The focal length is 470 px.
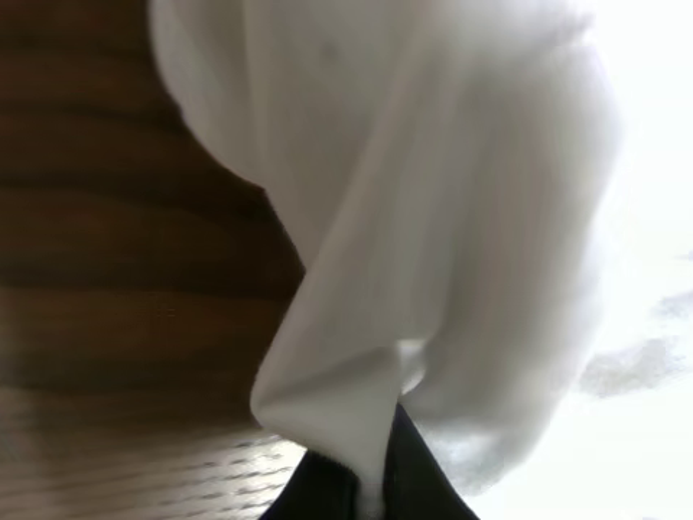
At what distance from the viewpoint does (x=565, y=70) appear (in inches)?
3.52

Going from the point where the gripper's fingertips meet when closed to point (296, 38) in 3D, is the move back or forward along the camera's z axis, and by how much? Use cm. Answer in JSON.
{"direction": "back", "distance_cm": 1.8}

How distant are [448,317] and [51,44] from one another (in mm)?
87

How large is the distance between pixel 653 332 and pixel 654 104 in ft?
0.190

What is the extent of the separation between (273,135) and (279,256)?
0.022 metres

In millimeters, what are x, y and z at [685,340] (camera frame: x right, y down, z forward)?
(91, 22, 121)

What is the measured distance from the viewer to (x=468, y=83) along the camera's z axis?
0.086 meters

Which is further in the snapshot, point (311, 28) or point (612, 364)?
point (612, 364)

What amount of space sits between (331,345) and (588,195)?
64mm

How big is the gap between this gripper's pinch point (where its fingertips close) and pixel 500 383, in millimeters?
35

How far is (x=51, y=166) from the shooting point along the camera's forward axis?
7.8cm

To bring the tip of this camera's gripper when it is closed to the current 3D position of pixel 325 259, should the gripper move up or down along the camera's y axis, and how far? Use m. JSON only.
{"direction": "up", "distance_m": 0.034}

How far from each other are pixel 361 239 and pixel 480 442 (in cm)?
6.0

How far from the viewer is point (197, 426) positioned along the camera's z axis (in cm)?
9.3

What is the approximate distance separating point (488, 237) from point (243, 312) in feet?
0.172

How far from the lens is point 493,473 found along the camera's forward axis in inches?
4.59

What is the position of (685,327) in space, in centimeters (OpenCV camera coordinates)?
(9.0, 1.8, 11.9)

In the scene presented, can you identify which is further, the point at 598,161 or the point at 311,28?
the point at 598,161

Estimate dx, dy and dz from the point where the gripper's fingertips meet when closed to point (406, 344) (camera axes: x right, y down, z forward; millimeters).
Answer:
(9, -16, 5)

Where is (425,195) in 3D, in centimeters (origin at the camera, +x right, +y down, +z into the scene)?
(1.6, -1.3, 9.2)

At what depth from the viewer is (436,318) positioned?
101 millimetres

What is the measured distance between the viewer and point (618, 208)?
0.337ft

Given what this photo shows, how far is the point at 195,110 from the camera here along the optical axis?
0.263ft

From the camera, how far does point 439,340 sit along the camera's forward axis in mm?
103
